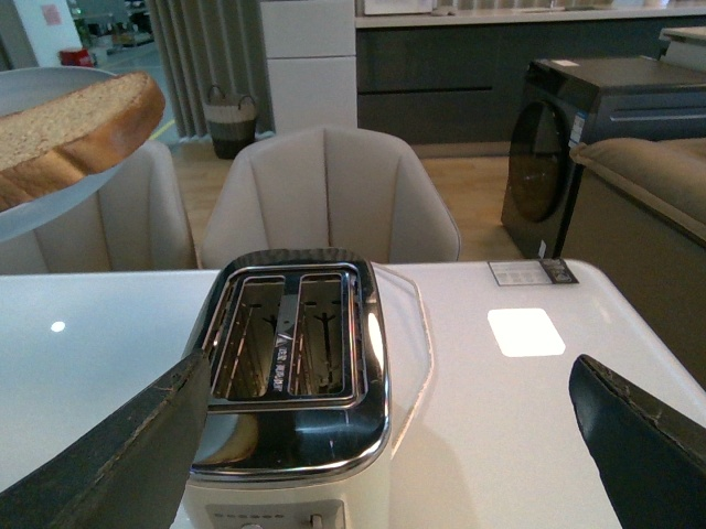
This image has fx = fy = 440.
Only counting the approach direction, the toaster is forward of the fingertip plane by 89 mm.
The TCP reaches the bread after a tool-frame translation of 130 mm to the left, 19 mm up and 121 mm forward.
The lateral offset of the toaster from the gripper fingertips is 43 mm to the left.
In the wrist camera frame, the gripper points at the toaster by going down.
